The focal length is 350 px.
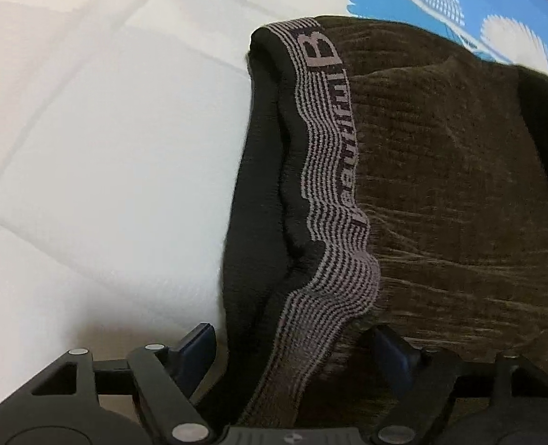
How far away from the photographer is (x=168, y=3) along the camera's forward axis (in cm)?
22.3

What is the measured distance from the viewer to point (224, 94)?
20.9 cm

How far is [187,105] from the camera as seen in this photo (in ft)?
0.658

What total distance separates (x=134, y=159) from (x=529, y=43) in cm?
50.6

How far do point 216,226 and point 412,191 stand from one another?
111 millimetres

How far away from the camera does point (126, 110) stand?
191 millimetres

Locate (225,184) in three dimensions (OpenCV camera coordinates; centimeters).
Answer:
(-2.6, -2.1, 19.1)

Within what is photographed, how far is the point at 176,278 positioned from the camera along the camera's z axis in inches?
6.72

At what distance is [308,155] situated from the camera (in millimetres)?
172

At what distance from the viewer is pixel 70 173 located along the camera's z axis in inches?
6.84

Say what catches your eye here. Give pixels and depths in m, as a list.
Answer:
- dark olive-brown corduroy pants [470,195]: 0.201 m

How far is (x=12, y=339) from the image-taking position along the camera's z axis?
141mm

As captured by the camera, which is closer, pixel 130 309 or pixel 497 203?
pixel 130 309

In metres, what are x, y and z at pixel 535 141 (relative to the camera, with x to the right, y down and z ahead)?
(0.215, -0.073, 0.230)

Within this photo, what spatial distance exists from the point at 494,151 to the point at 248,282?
195 mm

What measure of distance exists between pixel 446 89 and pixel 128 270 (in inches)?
8.91

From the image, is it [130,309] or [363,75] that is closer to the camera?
[130,309]
